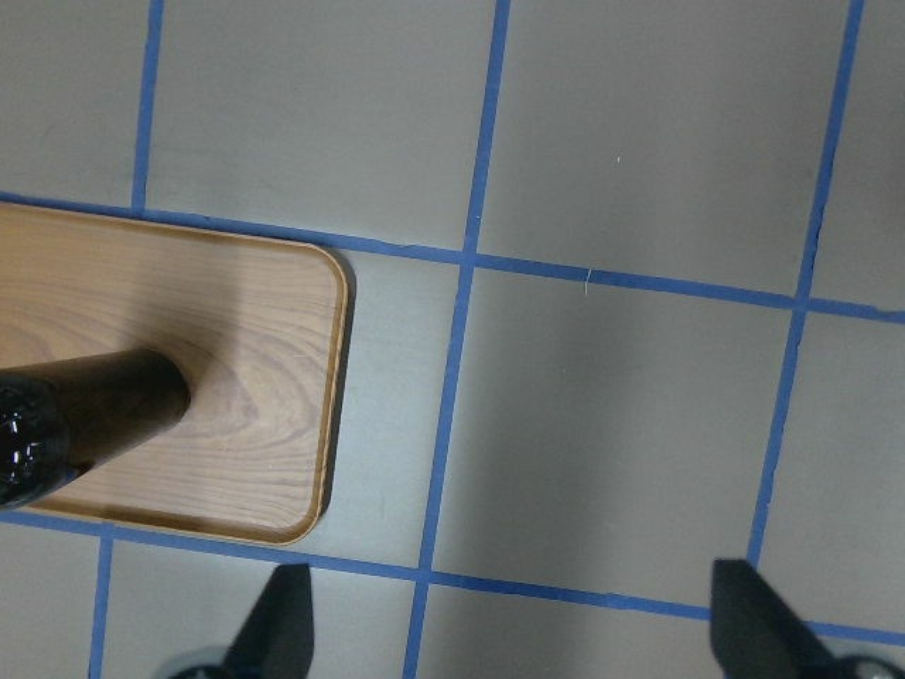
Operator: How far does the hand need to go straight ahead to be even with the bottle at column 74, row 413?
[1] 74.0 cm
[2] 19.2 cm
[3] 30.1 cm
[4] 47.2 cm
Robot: 2
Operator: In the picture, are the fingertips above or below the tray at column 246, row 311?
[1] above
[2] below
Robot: 2
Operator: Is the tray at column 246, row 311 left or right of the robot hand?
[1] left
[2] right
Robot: 1
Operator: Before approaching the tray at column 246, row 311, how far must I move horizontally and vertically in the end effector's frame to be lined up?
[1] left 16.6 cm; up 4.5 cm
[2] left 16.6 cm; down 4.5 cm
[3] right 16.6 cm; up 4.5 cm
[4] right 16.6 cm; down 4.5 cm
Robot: 1
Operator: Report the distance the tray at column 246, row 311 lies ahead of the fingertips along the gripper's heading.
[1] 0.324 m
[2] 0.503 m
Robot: 1
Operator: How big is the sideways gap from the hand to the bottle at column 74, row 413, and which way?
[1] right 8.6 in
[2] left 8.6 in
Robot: 2
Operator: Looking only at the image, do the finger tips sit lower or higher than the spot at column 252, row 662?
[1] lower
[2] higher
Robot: 2
